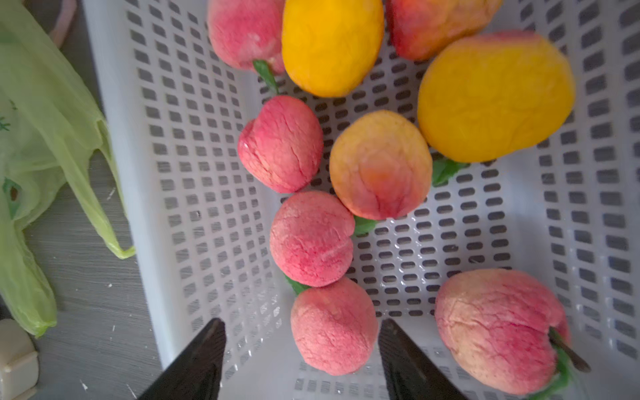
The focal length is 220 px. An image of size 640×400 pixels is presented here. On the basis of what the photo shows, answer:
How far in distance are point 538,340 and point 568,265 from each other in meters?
0.055

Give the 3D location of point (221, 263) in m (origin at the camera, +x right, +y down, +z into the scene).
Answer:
(-0.063, 0.042, 0.164)

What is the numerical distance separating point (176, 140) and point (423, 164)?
15.4cm

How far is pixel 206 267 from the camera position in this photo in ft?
0.502

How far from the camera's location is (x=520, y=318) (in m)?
0.116

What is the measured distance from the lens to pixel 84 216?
0.980ft

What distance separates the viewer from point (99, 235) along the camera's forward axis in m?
0.294

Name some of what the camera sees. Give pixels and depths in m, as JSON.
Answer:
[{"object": "basket", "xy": [193, 173], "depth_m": 0.154}]

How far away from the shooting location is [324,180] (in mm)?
196

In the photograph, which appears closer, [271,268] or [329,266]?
[329,266]

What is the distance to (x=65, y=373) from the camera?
352 mm

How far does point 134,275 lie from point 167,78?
24.6 centimetres

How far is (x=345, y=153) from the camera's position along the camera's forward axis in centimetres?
13.9

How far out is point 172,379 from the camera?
6.3 cm

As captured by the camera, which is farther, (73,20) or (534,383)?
(73,20)

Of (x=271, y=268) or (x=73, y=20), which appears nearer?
(x=271, y=268)

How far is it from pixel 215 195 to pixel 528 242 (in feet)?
0.736

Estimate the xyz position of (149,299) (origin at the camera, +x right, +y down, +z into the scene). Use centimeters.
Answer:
(-9.2, 5.3, 13.0)
